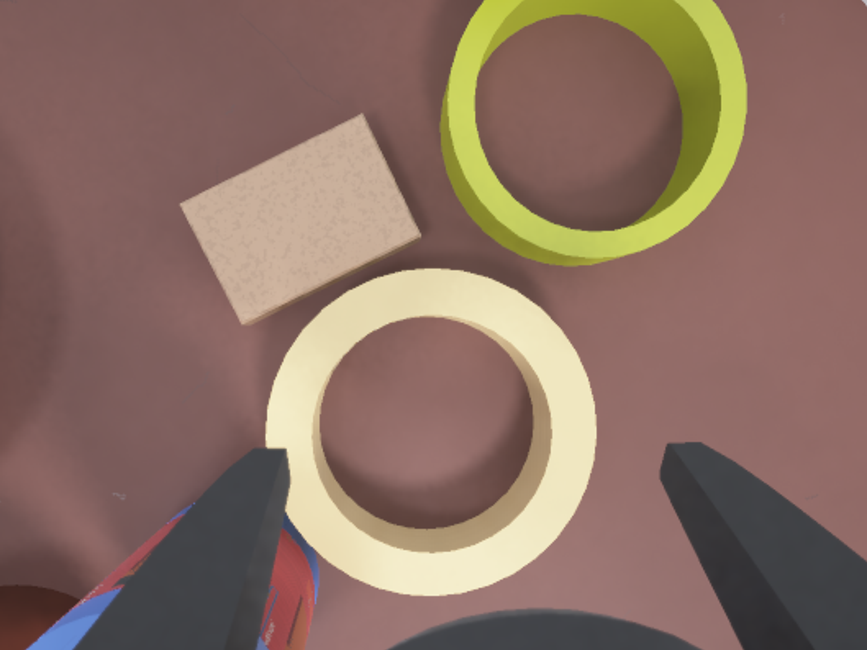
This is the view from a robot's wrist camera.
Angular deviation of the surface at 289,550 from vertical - 0 deg
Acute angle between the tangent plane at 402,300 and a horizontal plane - 0 deg
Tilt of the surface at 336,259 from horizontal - 0 deg
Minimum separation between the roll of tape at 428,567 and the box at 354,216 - 0.006 m
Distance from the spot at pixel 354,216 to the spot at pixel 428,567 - 0.115 m
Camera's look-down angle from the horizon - 85 deg
